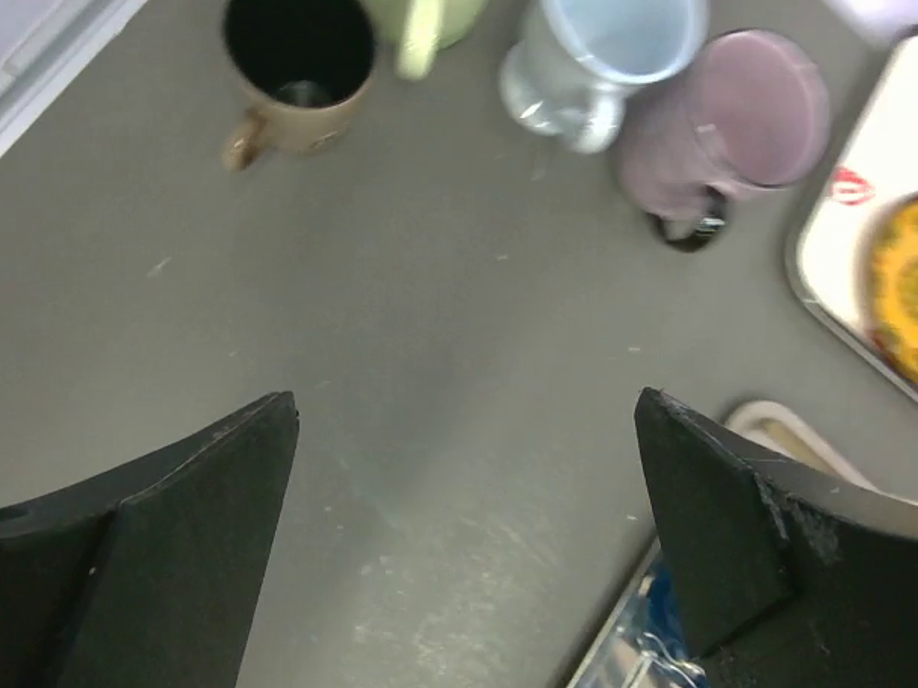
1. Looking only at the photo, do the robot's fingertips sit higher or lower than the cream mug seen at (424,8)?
The robot's fingertips are lower in the photo.
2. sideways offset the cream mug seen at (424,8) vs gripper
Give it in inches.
Something like 0.8 inches to the left.
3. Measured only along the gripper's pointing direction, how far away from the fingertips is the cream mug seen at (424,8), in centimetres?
That'd be 21.4 centimetres.
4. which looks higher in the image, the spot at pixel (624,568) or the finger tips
The finger tips are higher in the image.
